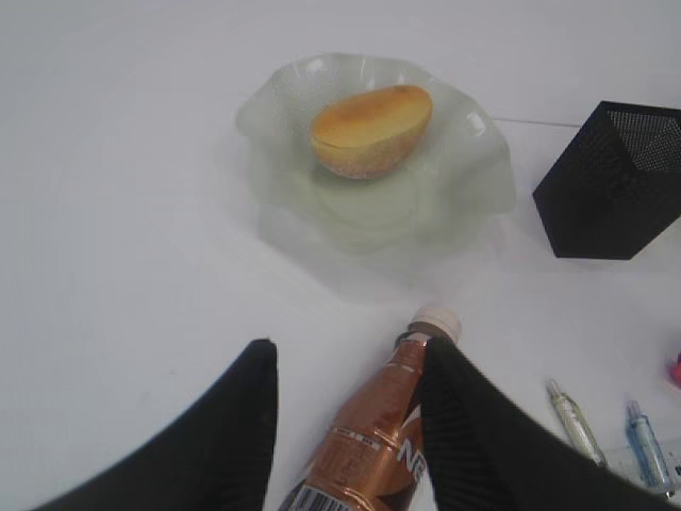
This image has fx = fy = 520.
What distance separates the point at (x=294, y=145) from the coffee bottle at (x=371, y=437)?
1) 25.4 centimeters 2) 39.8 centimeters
1
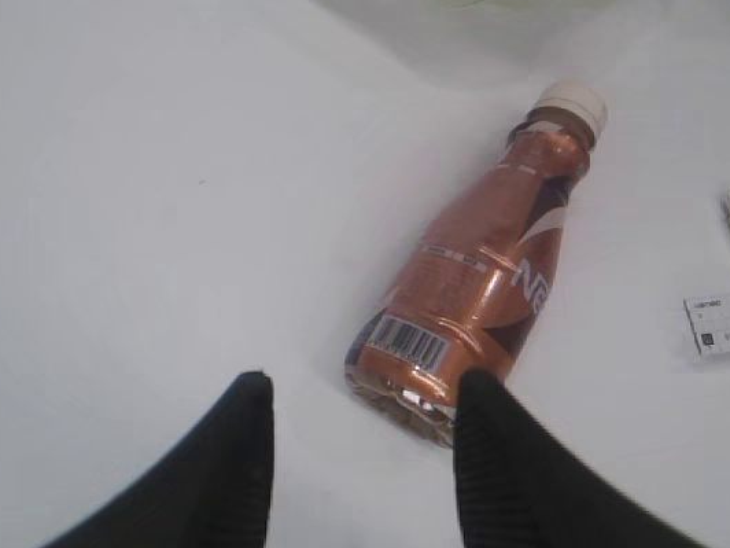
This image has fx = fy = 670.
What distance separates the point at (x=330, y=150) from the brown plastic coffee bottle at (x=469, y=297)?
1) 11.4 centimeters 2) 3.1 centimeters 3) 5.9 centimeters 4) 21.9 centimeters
1
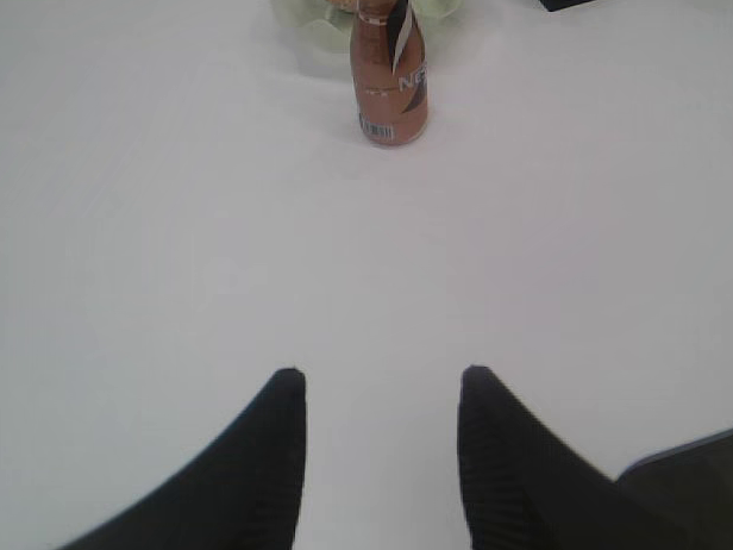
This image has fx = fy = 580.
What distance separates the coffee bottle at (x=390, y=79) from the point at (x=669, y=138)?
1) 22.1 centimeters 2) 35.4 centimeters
1
